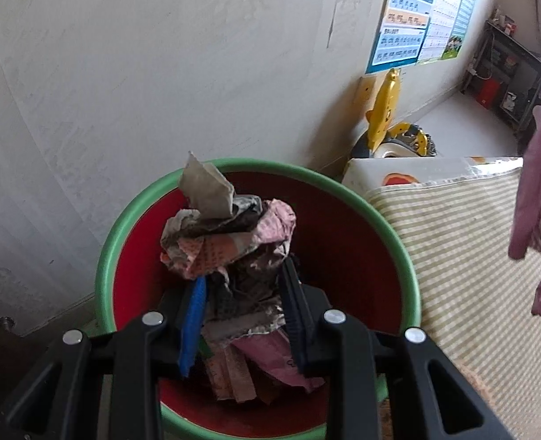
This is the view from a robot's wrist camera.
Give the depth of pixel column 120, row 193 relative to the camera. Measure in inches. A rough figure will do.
I'd estimate 15 in.
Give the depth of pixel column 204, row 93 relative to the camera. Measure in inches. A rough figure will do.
I'd estimate 14 in.
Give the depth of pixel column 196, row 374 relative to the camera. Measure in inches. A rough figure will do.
I'd estimate 11 in.
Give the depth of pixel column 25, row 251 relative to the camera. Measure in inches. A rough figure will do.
I'd estimate 12 in.
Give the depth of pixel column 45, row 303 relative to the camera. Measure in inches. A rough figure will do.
I'd estimate 16 in.
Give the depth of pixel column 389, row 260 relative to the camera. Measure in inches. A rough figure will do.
I'd estimate 8 in.
